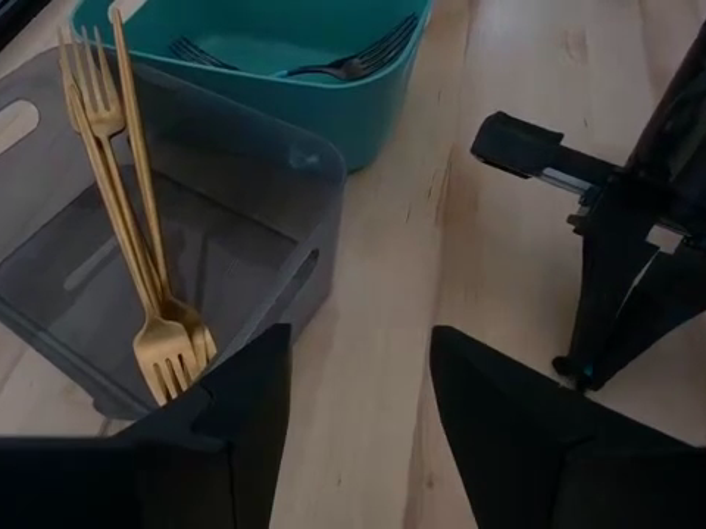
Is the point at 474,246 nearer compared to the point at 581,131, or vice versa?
the point at 474,246

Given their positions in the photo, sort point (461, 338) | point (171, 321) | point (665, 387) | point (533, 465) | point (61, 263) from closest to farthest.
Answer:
point (533, 465)
point (461, 338)
point (171, 321)
point (665, 387)
point (61, 263)

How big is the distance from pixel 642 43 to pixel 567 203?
19.0 cm

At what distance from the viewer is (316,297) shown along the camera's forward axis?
0.772 ft

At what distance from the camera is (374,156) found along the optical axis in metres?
0.301

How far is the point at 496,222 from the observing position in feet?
0.920

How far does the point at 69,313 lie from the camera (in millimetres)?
243

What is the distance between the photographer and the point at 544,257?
10.51 inches

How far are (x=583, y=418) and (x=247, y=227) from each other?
234 millimetres

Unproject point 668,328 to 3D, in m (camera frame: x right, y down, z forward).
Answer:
(0.134, 0.027, 0.209)

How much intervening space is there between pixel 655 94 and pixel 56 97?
1.275 ft

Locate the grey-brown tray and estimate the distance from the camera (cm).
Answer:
(219, 191), 28.4 cm

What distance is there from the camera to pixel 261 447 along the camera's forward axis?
74 mm

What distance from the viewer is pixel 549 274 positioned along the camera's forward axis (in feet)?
0.857

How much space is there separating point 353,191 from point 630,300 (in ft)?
0.515

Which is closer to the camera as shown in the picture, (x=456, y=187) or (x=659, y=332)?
(x=659, y=332)

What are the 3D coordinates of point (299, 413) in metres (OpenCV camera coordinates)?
(-0.025, 0.069, 0.217)

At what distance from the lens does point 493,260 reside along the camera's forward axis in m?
0.265
